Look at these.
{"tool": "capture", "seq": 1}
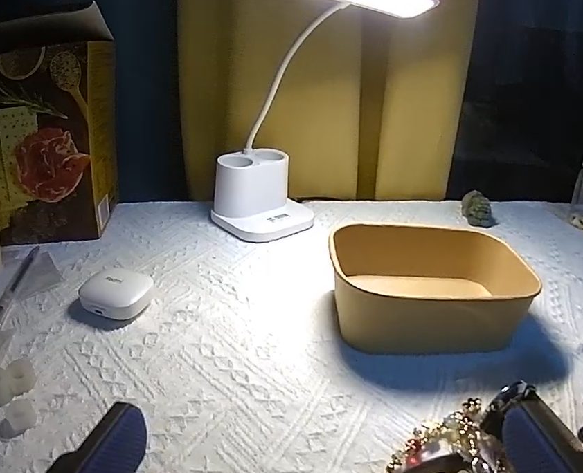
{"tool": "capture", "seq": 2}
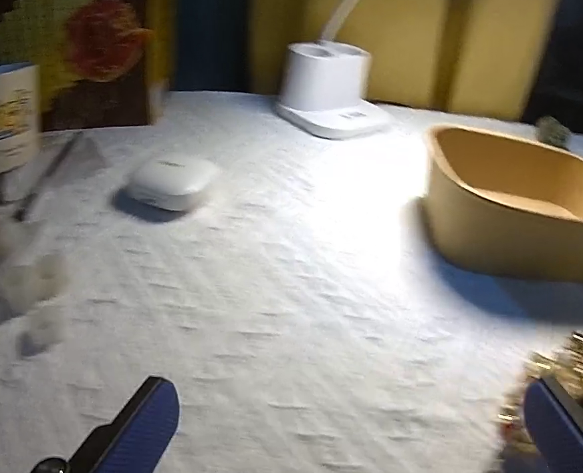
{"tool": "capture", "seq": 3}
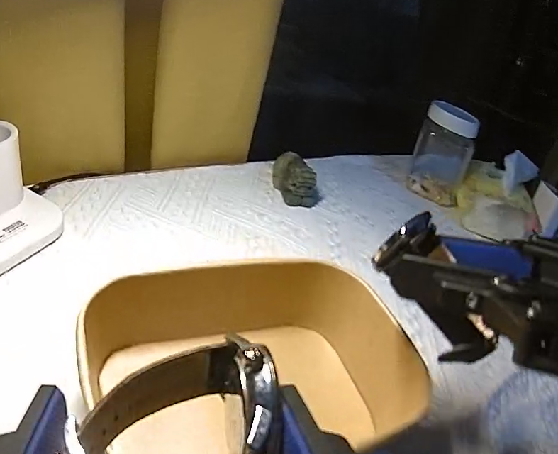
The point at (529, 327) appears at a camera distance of thirteen centimetres.
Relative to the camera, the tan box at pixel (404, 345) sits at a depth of twenty-three centimetres.
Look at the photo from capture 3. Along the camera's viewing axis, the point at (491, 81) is seventy-one centimetres out.
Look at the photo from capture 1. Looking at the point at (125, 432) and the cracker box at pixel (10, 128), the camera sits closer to the point at (125, 432).
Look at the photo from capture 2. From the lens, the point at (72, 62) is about thirty-three centimetres away.
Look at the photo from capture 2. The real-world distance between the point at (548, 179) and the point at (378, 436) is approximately twenty-eight centimetres.
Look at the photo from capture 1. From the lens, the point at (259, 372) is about twenty-eight centimetres away.
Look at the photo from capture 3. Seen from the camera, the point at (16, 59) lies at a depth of twenty-eight centimetres.
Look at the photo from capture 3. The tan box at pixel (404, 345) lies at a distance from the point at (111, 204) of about twenty-six centimetres.
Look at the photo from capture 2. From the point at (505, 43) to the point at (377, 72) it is seventeen centimetres.
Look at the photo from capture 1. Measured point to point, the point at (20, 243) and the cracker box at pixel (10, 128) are thirteen centimetres apart.
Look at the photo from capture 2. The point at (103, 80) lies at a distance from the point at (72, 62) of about four centimetres.
